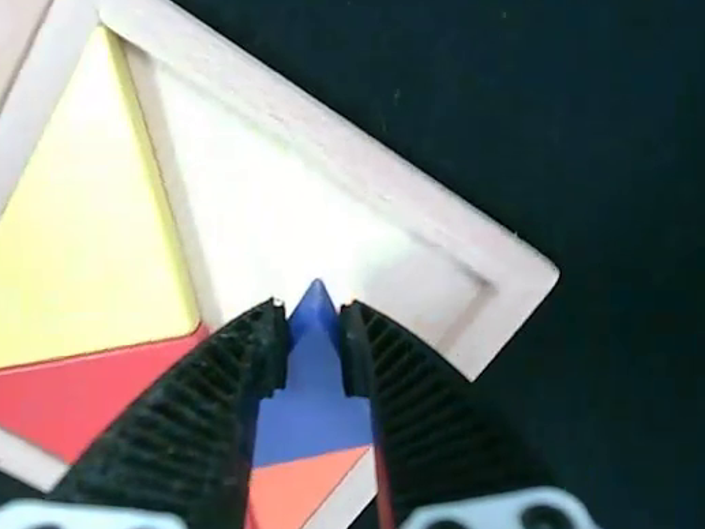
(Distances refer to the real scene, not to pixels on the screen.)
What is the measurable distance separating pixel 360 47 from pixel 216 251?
0.06 m

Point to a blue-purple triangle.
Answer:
(312, 361)

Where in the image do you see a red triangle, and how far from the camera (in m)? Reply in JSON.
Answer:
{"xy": [63, 398], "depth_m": 0.160}

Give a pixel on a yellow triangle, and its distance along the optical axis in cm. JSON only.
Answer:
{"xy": [75, 247], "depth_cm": 14.9}

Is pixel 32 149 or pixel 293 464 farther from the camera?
pixel 293 464

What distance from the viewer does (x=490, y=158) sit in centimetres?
14.9

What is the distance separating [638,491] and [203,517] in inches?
5.89

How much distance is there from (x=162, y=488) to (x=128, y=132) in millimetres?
85

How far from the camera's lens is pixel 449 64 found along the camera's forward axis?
5.58 inches

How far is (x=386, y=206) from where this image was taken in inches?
5.90

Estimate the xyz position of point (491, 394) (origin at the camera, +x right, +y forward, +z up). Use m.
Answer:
(0.038, 0.171, -0.035)

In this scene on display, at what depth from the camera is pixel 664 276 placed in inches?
6.37

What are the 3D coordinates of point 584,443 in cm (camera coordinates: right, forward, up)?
(6.5, 17.8, -5.0)

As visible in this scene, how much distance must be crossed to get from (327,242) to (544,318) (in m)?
0.06

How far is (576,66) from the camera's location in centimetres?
14.3

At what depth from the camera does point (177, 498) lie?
0.08 m

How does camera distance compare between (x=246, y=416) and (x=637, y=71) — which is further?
(x=637, y=71)

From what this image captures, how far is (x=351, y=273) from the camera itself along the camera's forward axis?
155mm

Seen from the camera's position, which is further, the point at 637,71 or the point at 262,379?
the point at 637,71

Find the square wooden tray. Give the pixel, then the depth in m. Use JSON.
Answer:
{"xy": [321, 126], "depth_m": 0.141}

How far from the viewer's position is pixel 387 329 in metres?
0.12
